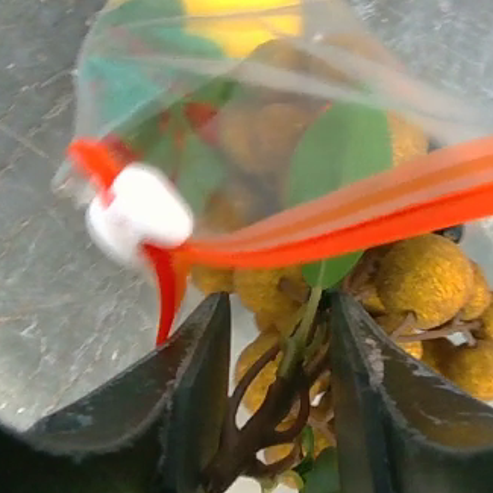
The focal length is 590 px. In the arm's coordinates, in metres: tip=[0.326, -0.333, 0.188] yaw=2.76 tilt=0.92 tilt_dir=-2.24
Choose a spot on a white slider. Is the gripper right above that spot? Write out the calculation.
White slider: pixel (147, 211)
Where the gripper would land: (277, 303)
Gap right in the image ≈ -0.035 m
Gap up in the image ≈ 0.023 m
Image right, in the arm's axes = (cos(yaw), sin(yaw)) = (cos(2.76), sin(2.76)) = (-0.928, 0.372)
Image up, in the arm's axes = (-sin(yaw), cos(yaw)) = (-0.372, -0.928)
Move = gap right · image right + gap up · image up = -0.035 · (-0.928, 0.372) + 0.023 · (-0.372, -0.928) = (0.024, -0.034) m
New position = tip + move = (0.326, -0.333) + (0.024, -0.034) = (0.350, -0.367) m
Distance to move = √(0.024² + (-0.034)²) = 0.042 m
Lined up (within 0.02 m)? 0.042 ≥ 0.02, so no
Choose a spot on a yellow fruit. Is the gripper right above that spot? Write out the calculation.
Yellow fruit: pixel (423, 276)
Where the gripper would land: (277, 303)
Gap right in the image ≈ 0.035 m
Gap up in the image ≈ 0.007 m
Image right, in the arm's axes = (cos(yaw), sin(yaw)) = (cos(2.76), sin(2.76)) = (-0.928, 0.372)
Image up, in the arm's axes = (-sin(yaw), cos(yaw)) = (-0.372, -0.928)
Move = gap right · image right + gap up · image up = 0.035 · (-0.928, 0.372) + 0.007 · (-0.372, -0.928) = (-0.035, 0.007) m
New position = tip + move = (0.326, -0.333) + (-0.035, 0.007) = (0.291, -0.326) m
Distance to move = √((-0.035)² + 0.007²) = 0.036 m
Lined up (within 0.02 m)? 0.036 ≥ 0.02, so no
